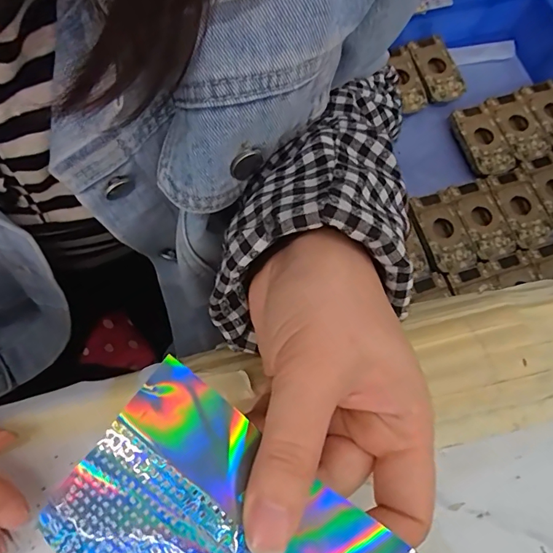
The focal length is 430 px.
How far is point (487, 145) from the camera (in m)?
0.53
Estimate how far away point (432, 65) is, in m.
0.57
